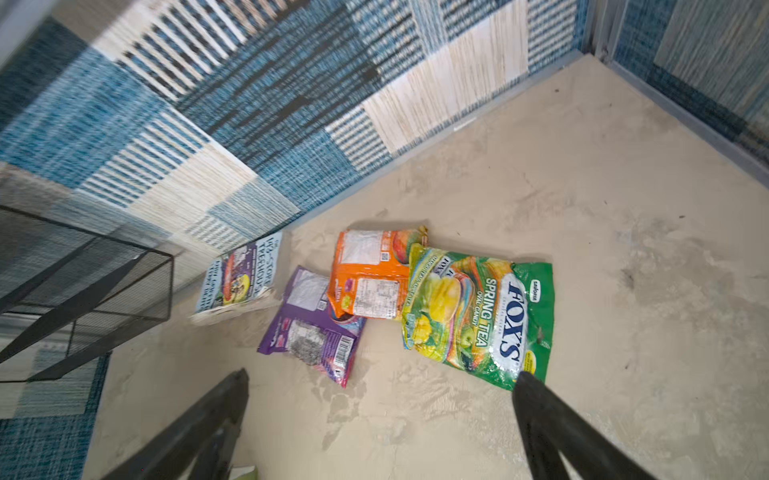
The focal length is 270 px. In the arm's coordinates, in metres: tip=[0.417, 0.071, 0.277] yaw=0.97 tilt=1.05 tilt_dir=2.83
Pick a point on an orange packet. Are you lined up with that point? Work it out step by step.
Orange packet: pixel (369, 272)
Going straight down, the gripper lands at: (481, 396)
Gap right in the image: about -0.119 m
Gap up in the image: about 0.144 m
Image right, in the arm's axes = (cos(yaw), sin(yaw)) = (cos(0.97), sin(0.97)) = (0.565, 0.825)
Image up, in the arm's axes = (-sin(yaw), cos(yaw)) = (-0.825, 0.565)
Move = gap right * image right + gap up * image up = -0.119 * (0.565, 0.825) + 0.144 * (-0.825, 0.565) = (-0.186, -0.017) m
Goal = tip + move = (0.417, 0.071) + (-0.186, -0.017) = (0.231, 0.054) m
Distance to move = sqrt((-0.186)^2 + (-0.017)^2) = 0.187 m
Lined up (within 0.02 m)? 0.187 >= 0.02, so no
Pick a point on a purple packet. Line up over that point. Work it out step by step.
Purple packet: pixel (302, 332)
Going straight down, the gripper lands at: (481, 396)
Gap right in the image: about -0.224 m
Gap up in the image: about 0.077 m
Image right, in the arm's axes = (cos(yaw), sin(yaw)) = (cos(0.97), sin(0.97)) = (0.565, 0.825)
Image up, in the arm's axes = (-sin(yaw), cos(yaw)) = (-0.825, 0.565)
Move = gap right * image right + gap up * image up = -0.224 * (0.565, 0.825) + 0.077 * (-0.825, 0.565) = (-0.190, -0.141) m
Goal = tip + move = (0.417, 0.071) + (-0.190, -0.141) = (0.227, -0.070) m
Distance to move = sqrt((-0.190)^2 + (-0.141)^2) = 0.237 m
Lined up already (within 0.02 m)? 0.237 >= 0.02, so no
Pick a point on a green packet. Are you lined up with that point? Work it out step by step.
Green packet: pixel (476, 314)
Going straight down, the gripper lands at: (481, 396)
Gap right in the image: about 0.014 m
Gap up in the image: about 0.074 m
Image right, in the arm's axes = (cos(yaw), sin(yaw)) = (cos(0.97), sin(0.97)) = (0.565, 0.825)
Image up, in the arm's axes = (-sin(yaw), cos(yaw)) = (-0.825, 0.565)
Move = gap right * image right + gap up * image up = 0.014 * (0.565, 0.825) + 0.074 * (-0.825, 0.565) = (-0.053, 0.053) m
Goal = tip + move = (0.417, 0.071) + (-0.053, 0.053) = (0.364, 0.124) m
Distance to move = sqrt((-0.053)^2 + 0.053^2) = 0.075 m
Lined up (within 0.02 m)? 0.075 >= 0.02, so no
